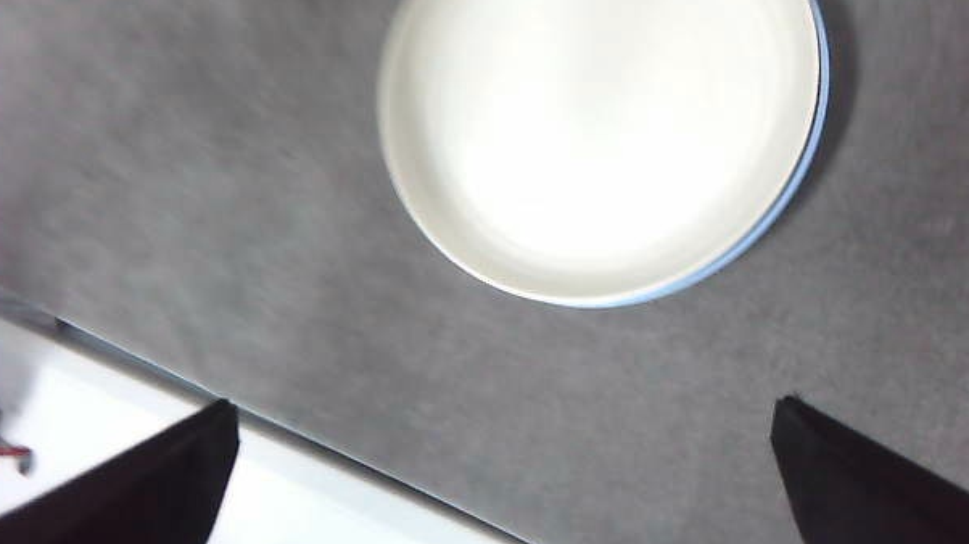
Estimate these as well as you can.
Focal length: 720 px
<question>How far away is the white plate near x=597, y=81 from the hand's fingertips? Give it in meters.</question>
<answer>The fingertips are 0.261 m from the white plate near x=597, y=81.</answer>
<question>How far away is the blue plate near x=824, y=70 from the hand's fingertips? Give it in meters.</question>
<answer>The fingertips are 0.247 m from the blue plate near x=824, y=70.</answer>
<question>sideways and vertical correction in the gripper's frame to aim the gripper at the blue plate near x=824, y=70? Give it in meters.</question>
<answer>To center the blue plate near x=824, y=70 on the tool axis, the gripper moves 0.133 m right and 0.031 m up.</answer>
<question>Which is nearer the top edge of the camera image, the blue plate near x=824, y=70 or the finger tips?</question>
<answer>The blue plate near x=824, y=70 is nearer the top of the camera image than the finger tips.</answer>
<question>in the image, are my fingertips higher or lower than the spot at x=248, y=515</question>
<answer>The fingertips are higher in the image.</answer>
